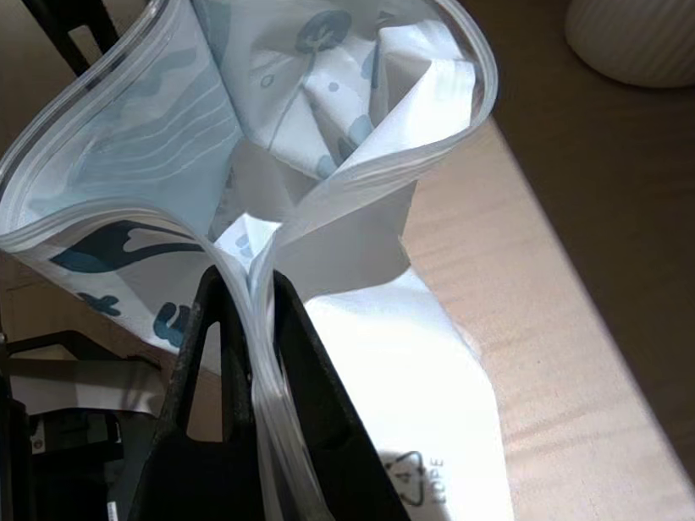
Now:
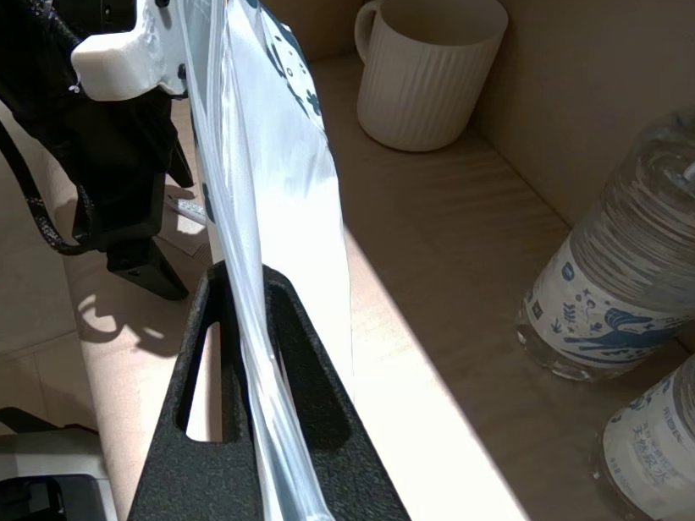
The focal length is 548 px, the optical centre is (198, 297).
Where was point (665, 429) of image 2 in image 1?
out of view
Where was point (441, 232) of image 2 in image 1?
[682, 218]
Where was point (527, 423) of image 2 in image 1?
out of view
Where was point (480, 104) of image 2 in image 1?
out of view
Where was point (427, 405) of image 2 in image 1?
[646, 491]
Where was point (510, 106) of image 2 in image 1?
out of view
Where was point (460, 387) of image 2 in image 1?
out of view
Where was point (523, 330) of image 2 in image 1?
out of view
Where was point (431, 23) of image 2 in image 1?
out of view
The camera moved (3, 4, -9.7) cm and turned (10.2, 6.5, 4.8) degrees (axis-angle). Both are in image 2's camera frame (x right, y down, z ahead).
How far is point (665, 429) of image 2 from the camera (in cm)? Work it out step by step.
Match in image 1: out of view, so can't triangulate
Depth by eye ≈ 23.6 cm
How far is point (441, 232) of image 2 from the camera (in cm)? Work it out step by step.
Match in image 1: (682, 218)
Lens distortion: small
Without the rotation = (682, 218) rotated by (-10.2, -6.5, -4.8) degrees = (572, 285)
Disparity in x = 572 − 441 = 131 px
Pixels from centre = 572 − 198 = 374 px
Depth = (focal length × move right − pixels from centre × move ahead) ÷ disparity = (548 × 3 − 374 × (-9.7)) ÷ 131 = (1644 − (-3627.8)) ÷ 131 = 5271.8 ÷ 131 = 40.2 cm
